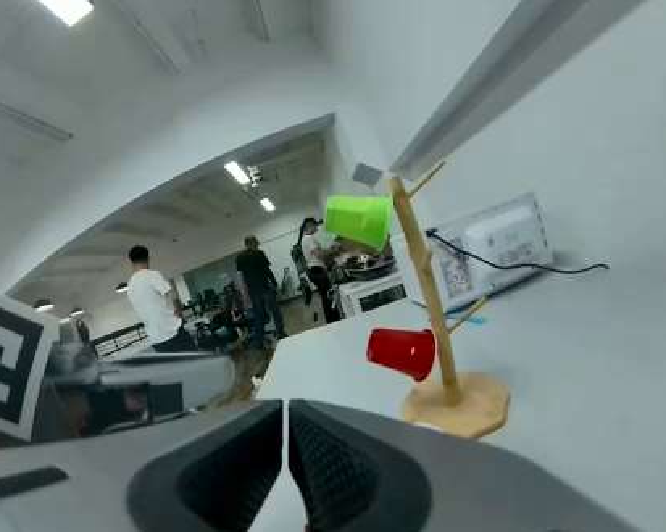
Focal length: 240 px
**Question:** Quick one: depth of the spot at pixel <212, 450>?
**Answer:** Close to 5.5 centimetres.

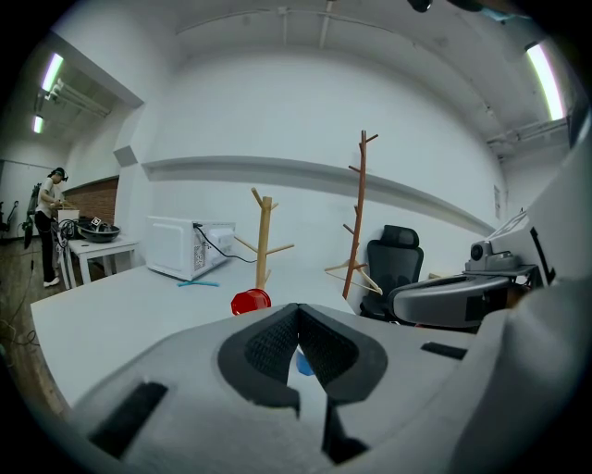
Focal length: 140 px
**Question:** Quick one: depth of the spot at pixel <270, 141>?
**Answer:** Close to 88.0 centimetres.

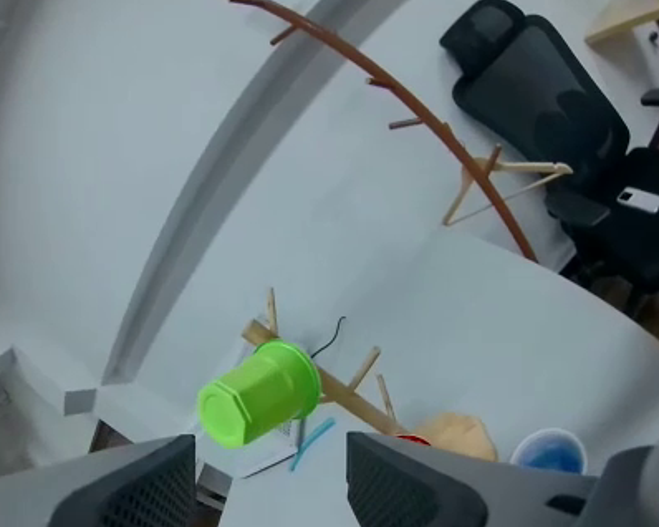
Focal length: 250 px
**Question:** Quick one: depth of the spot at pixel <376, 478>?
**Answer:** Close to 6.3 centimetres.

